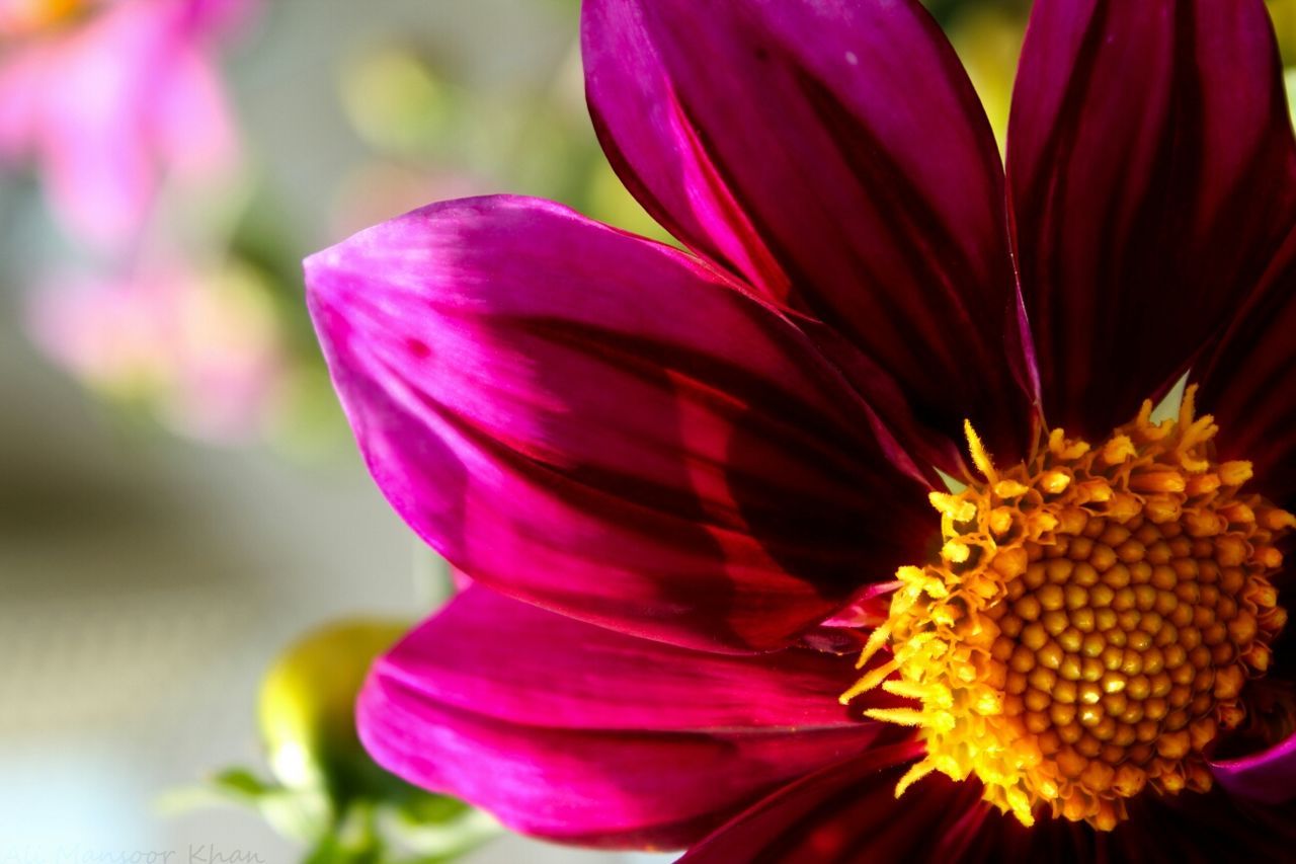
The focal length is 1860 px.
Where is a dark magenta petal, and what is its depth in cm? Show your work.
Location: (608, 427)
Endpoints: (308, 266), (893, 572)
Span in the image = sqrt((893 - 308)^2 + (572 - 266)^2) = 660 px
True span ≈ 3.9 cm
Depth = focal length * true span / span in the image = 1860 * 3.9 / 660 = 11.0 cm
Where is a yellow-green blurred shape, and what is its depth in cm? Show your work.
Location: (319, 699)
Endpoints: (281, 782), (357, 619)
Span in the image = sqrt((357 - 281)^2 + (782 - 619)^2) = 180 px
True span ≈ 1.3 cm
Depth = focal length * true span / span in the image = 1860 * 1.3 / 180 = 13.4 cm
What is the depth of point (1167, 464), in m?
0.117
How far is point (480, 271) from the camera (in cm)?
10.7
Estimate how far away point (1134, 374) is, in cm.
11.8
